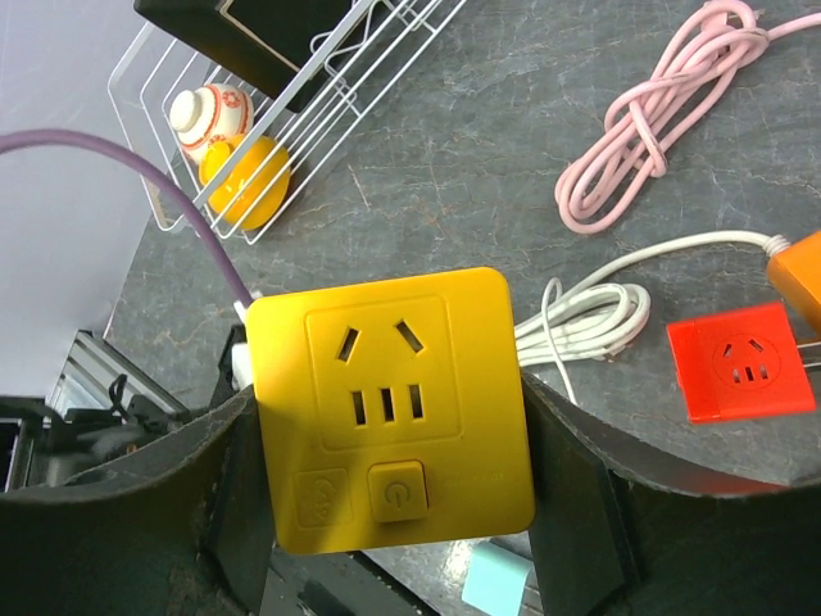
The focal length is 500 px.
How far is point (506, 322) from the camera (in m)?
0.110
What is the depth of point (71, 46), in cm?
65.6
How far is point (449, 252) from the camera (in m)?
0.453
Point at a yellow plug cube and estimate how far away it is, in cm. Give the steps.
Location: (389, 385)
Edges: (374, 283), (408, 543)
Size in the image = sqrt((408 - 374)^2 + (543 - 283)^2) = 262 px
Real size ≈ 5.8 cm
Depth = focal length * real size / size in the image = 500 * 5.8 / 262 = 11.1 cm
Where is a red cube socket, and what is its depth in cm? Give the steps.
Location: (739, 368)
Edges: (729, 312), (752, 418)
Size in the image = sqrt((752 - 729)^2 + (418 - 312)^2) = 108 px
Real size ≈ 5.8 cm
Depth = focal length * real size / size in the image = 500 * 5.8 / 108 = 26.9 cm
